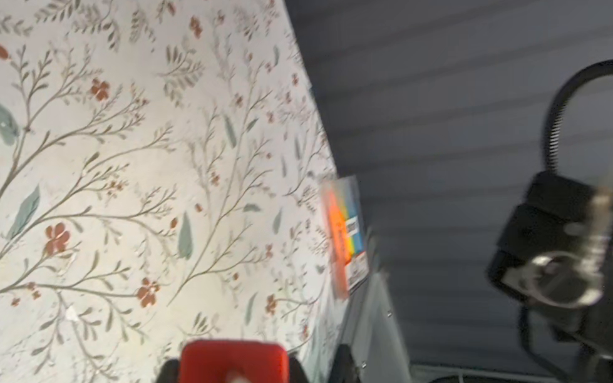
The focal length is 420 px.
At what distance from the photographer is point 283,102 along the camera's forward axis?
1.596ft

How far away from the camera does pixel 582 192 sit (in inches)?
9.88

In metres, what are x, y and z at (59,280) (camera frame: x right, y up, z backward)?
(-0.132, -0.045, -0.211)

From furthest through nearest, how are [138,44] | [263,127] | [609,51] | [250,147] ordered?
[609,51]
[263,127]
[250,147]
[138,44]

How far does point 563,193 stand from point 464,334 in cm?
57.4

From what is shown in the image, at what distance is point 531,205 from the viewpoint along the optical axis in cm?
27.2

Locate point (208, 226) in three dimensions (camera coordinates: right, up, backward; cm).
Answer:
(-8.1, -2.5, -33.5)

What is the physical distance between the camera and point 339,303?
0.569 meters

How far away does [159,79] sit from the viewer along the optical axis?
29.5 cm

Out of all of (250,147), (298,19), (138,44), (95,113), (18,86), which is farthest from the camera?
(298,19)

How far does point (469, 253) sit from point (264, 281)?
40.3 cm

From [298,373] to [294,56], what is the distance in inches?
18.92

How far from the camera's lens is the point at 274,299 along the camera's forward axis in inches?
16.57

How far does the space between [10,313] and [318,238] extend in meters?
0.376

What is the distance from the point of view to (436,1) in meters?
0.535

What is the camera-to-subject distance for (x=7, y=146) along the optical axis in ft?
0.614

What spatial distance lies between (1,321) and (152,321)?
101mm

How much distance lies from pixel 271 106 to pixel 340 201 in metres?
0.171

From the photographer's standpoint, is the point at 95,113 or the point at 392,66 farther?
the point at 392,66

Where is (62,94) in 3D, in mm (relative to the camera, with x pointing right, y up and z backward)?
(-141, 52, -218)

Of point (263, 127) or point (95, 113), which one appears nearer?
point (95, 113)

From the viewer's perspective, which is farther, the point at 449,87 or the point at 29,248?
the point at 449,87

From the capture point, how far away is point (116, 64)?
0.257 metres
